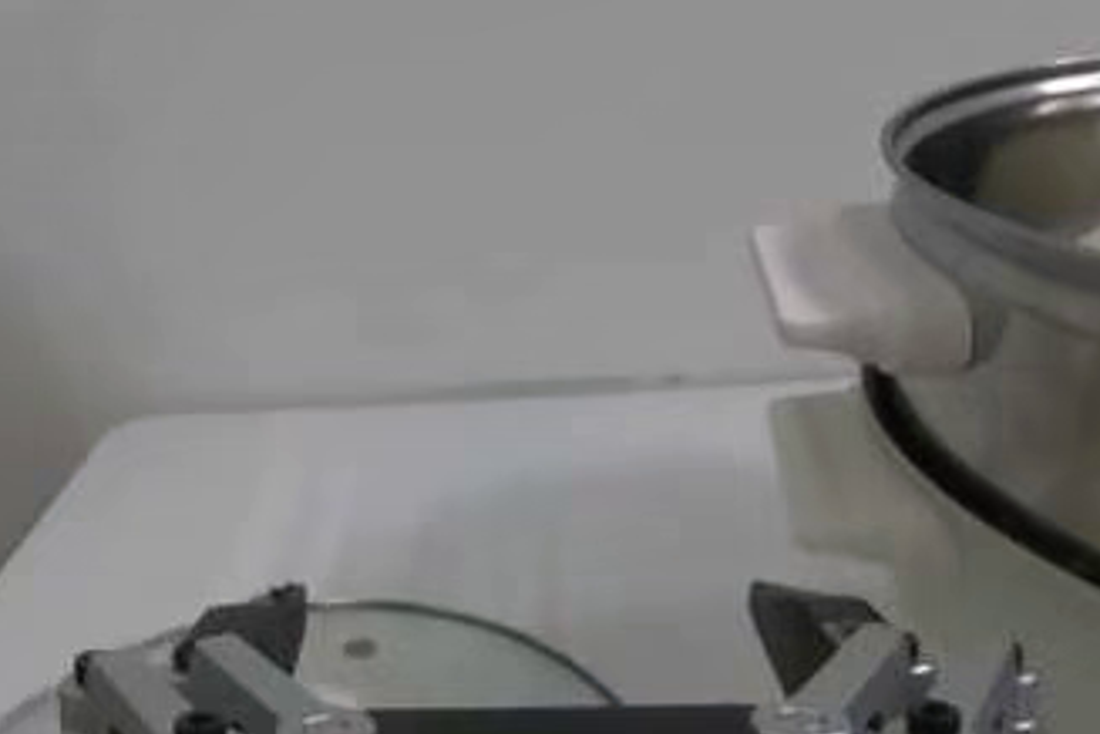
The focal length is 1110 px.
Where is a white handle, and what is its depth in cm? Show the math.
Position in the image: (862, 301)
Edge pixels: (775, 320), (944, 276)
Span in the image = sqrt((944 - 775)^2 + (320 - 276)^2) = 175 px
Physical span ≈ 4.3 cm
Depth = focal length * physical span / span in the image = 1110 * 4.3 / 175 = 27.3 cm
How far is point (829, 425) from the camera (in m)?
0.340
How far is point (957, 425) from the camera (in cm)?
28.1
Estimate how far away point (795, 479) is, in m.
0.324
